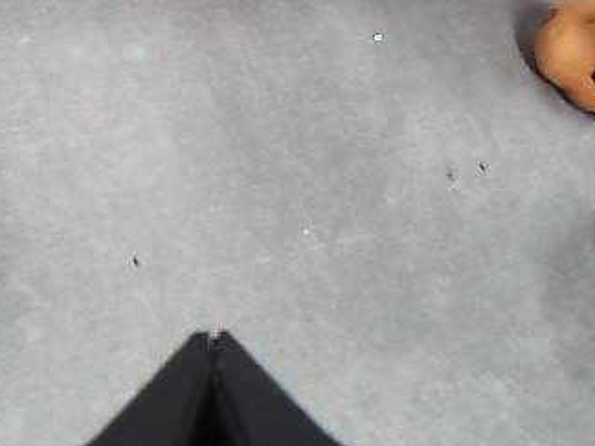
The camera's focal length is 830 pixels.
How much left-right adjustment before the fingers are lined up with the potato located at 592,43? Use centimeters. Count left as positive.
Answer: -22.1
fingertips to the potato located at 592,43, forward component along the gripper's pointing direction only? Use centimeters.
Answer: 38.3
